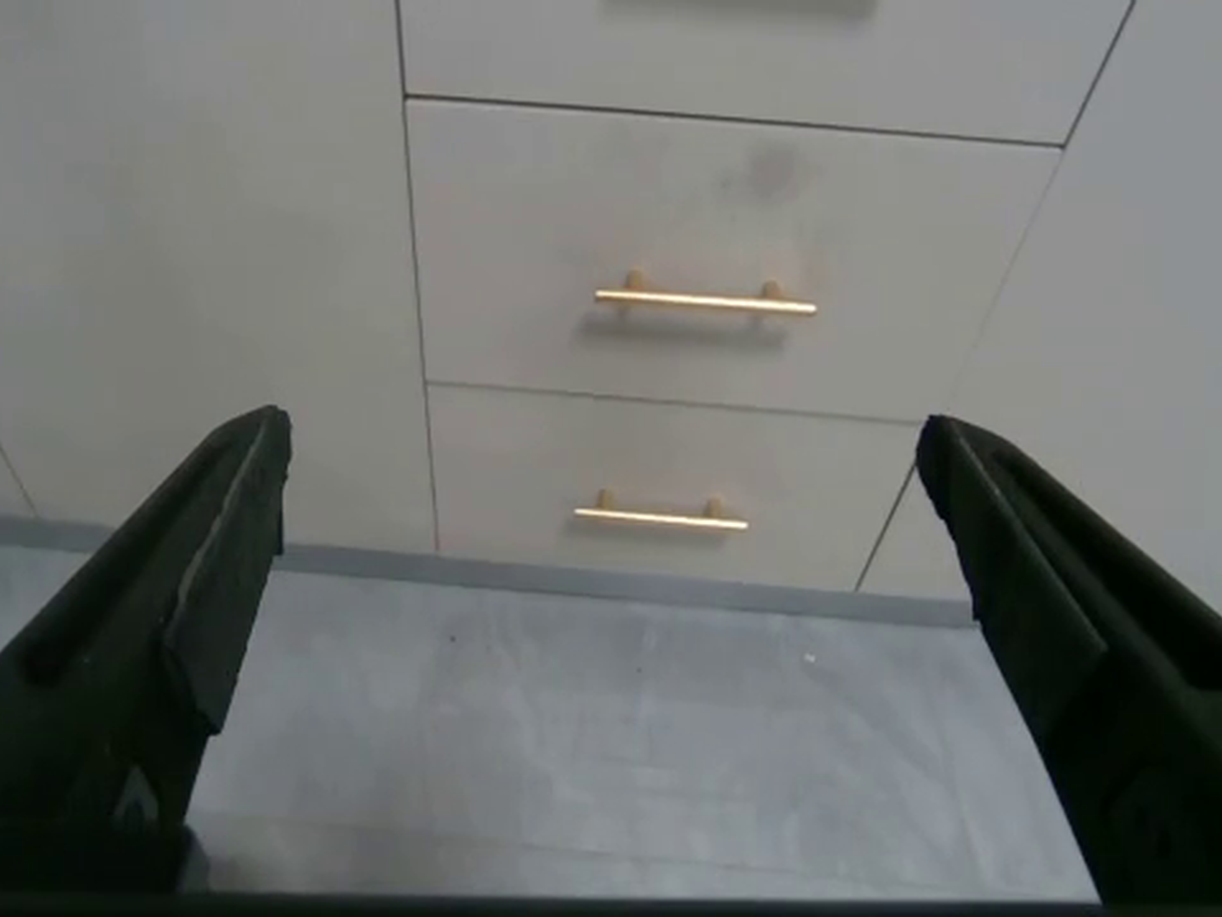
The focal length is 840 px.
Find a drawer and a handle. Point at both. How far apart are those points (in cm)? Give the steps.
Drawer: pixel (571, 199), depth ≈ 55.4 cm
Handle: pixel (635, 294), depth ≈ 59.1 cm
Difference across the image ≈ 7.2 cm
Depth difference = 59.1 − 55.4 = 3.7 cm
Straight-line distance = √(difference across the image² + depth difference²) = √(7.2² + 3.7²) = 8.1 cm
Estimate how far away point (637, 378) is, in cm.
65.9
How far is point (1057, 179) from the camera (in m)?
0.529
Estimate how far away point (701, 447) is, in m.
0.709
